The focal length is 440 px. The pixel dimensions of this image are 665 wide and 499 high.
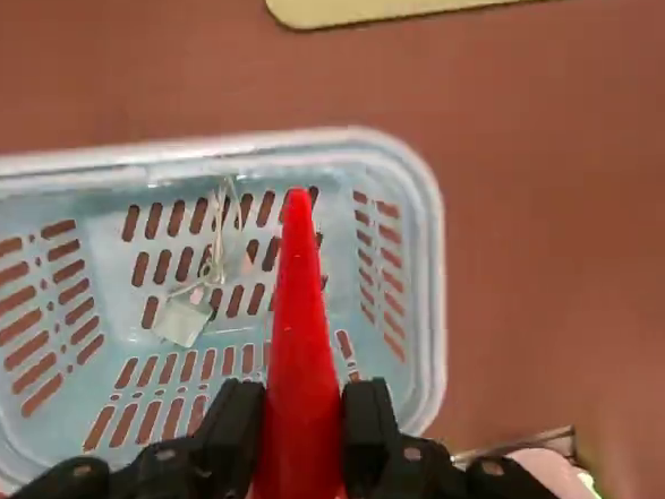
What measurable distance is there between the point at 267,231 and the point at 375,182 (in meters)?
0.16

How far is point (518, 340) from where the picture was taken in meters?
0.52

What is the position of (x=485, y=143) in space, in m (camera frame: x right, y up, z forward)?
(0.157, 0.110, 0.453)

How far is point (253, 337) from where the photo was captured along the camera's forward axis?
45.8 centimetres

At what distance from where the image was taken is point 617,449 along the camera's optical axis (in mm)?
580

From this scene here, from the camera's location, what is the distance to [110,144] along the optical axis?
40.8 centimetres

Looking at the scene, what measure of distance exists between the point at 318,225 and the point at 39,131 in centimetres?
27.0

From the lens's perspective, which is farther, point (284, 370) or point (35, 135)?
point (35, 135)

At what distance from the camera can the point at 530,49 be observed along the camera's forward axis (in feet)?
1.43

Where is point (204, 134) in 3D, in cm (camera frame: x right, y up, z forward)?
(-12.1, 10.9, 41.6)

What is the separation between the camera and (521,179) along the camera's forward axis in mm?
467

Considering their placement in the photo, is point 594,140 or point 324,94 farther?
point 594,140

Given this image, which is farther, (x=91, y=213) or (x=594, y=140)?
(x=594, y=140)

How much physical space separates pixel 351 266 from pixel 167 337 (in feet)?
0.65

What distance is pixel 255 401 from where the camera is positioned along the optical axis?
0.12m

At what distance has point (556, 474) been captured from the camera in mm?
534

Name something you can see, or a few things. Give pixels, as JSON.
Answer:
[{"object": "toy carrot", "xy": [298, 313]}]

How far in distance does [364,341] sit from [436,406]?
12.3cm
